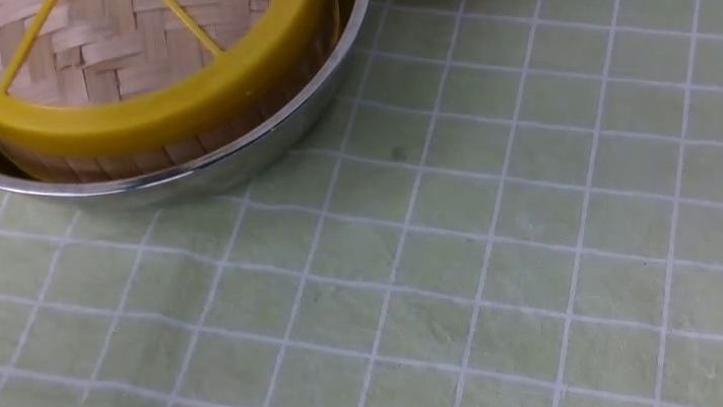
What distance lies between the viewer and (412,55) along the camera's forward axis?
1.847 feet

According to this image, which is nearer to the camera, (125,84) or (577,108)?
(125,84)

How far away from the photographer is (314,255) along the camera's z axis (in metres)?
0.501

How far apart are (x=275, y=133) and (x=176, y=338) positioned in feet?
0.392

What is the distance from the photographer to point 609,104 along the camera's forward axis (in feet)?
1.721

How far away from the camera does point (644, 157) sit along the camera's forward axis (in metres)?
0.503

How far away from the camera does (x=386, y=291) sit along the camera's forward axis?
484 mm

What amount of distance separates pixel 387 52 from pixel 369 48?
1.2cm

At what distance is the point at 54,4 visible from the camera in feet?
1.582

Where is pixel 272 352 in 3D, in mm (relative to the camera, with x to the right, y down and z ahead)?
(-46, 77, 475)

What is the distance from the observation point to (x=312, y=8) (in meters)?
0.488

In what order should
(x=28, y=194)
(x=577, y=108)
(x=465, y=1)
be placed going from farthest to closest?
1. (x=465, y=1)
2. (x=577, y=108)
3. (x=28, y=194)

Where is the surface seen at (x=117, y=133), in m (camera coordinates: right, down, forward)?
(-0.118, -0.034, 0.460)

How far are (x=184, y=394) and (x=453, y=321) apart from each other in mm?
142

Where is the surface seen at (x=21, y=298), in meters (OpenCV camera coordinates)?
(-0.184, 0.052, 0.514)

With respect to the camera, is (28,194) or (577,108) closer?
(28,194)

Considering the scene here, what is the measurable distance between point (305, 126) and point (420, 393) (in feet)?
0.519

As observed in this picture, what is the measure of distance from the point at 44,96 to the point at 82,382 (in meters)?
0.145

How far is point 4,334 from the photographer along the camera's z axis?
0.504 meters

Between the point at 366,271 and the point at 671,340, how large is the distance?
16.1 centimetres

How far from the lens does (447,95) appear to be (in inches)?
21.41

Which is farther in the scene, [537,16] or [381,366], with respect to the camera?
[537,16]

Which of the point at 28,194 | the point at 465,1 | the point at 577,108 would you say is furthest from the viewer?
the point at 465,1
